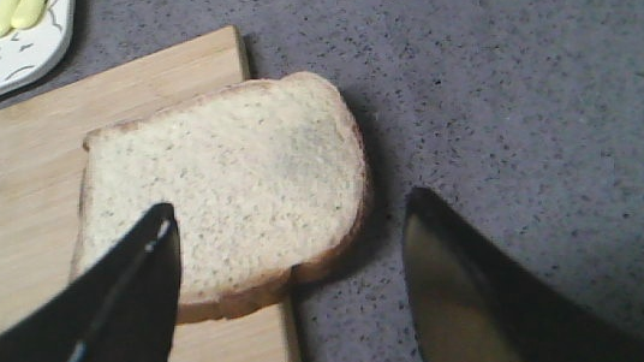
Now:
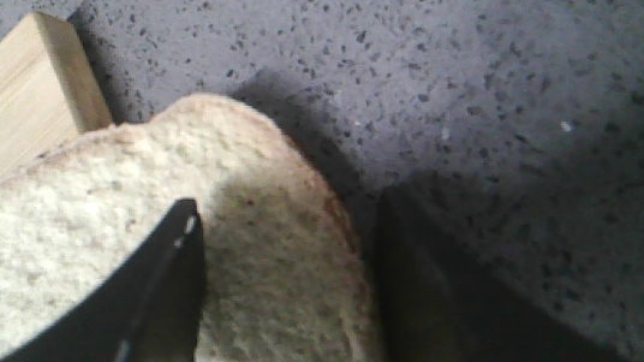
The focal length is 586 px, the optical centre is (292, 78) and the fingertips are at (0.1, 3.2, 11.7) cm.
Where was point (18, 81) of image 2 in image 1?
[215, 54]
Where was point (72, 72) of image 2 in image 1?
[243, 61]
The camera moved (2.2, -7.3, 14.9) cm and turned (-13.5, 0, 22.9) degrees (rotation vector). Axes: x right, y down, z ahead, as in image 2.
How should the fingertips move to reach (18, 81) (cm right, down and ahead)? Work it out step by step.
Same point in image 1: (215, 54)
Lens distortion: small
Without the rotation = (215, 54) rotated by (13.5, 0, -22.9) degrees = (181, -51)
Shift in x = 181 - 18 = 163 px
Pixels from centre = 181 - 292 = -111 px
Depth = (focal length × move right - pixels from centre × move ahead) / shift = (586 × 2.2 - (-111) × 14.9) / 163 = (1289.2 - (-1653.9)) / 163 = 2943.1 / 163 = 18.1 cm
Right of the camera = (x - centre x) × depth / focal length = (18 - 292) × 18.1 / 586 = -8.5 cm
Down from the camera = (y - centre y) × depth / focal length = (81 - 78) × 18.1 / 586 = 0.1 cm
Offset = (right, down, depth) - fingertips = (-8.5, 0.1, 18.1) - (0.1, 3.2, 11.7) = (-8.6, -3.1, 6.4) cm
Would the fingertips close on that exact spot? no
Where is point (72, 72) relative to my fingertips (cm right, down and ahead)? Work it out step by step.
Same point in image 1: (243, 61)
Lens distortion: small
Without the rotation = (243, 61) rotated by (13.5, 0, -22.9) degrees = (211, -55)
Shift in x = 211 - 72 = 139 px
Pixels from centre = 211 - 292 = -81 px
Depth = (focal length × move right - pixels from centre × move ahead) / shift = (586 × 2.2 - (-81) × 14.9) / 139 = (1289.2 - (-1206.9)) / 139 = 2496.1 / 139 = 18.0 cm
Right of the camera = (x - centre x) × depth / focal length = (72 - 292) × 18.0 / 586 = -6.8 cm
Down from the camera = (y - centre y) × depth / focal length = (72 - 78) × 18.0 / 586 = -0.2 cm
Offset = (right, down, depth) - fingertips = (-6.8, -0.2, 18.0) - (0.1, 3.2, 11.7) = (-6.9, -3.4, 6.3) cm
Would the fingertips close on that exact spot? no
